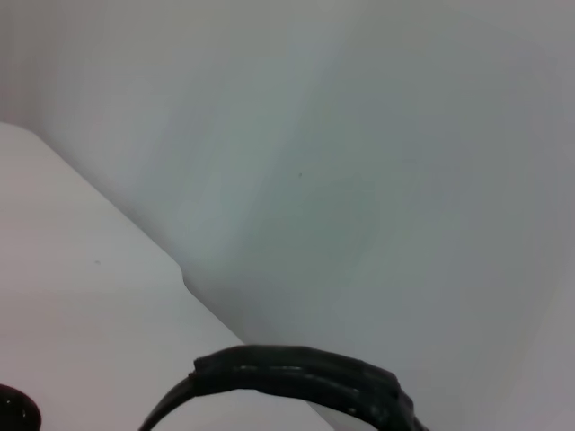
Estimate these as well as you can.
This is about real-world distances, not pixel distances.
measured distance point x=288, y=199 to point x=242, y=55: 16.4 cm
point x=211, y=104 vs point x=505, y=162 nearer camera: point x=505, y=162
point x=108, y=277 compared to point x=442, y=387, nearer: point x=442, y=387
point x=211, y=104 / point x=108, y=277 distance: 20.9 cm
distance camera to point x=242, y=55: 55.3 cm
